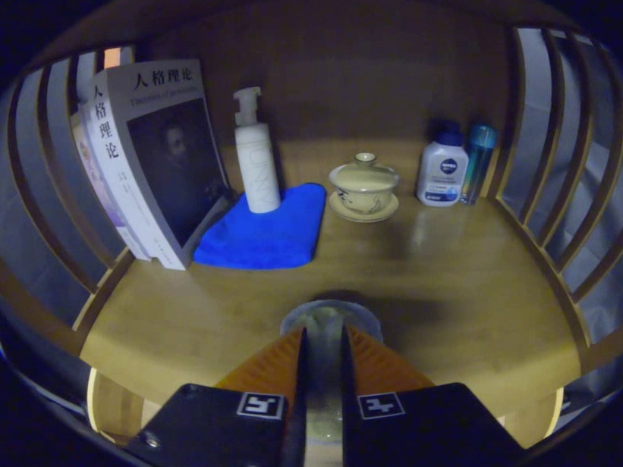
[request] Determine whether the countertop stand leaning books at [155, 161] or the saucer at [342, 208] is closer to the camera.
[reply] The countertop stand leaning books.
[request] Report the point-to-point distance between the blue cloth at [265, 233] and point [263, 177]. In centimetres, please. A rough figure will do. Say it as you would aloud.
[reply] Nine centimetres.
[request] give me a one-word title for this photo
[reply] shelf
[request] How far off is the white pump bottle at [256, 158] from whoever took this picture (centimetres)? A rough figure will do. Say it as you would aloud.
[reply] Twenty-eight centimetres.
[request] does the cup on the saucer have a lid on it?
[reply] yes, it has a lid
[request] Can you tell how far the slim teal bottle at [478, 161] is from the camera (centimetres)? A rough figure will do. Say it as you would aloud.
[reply] Twenty-six centimetres.
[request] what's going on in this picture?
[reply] a gripper reaches toward a wooden shelf holding books, a folded blue cloth, a few bottles and a lidded cup on a saucer.
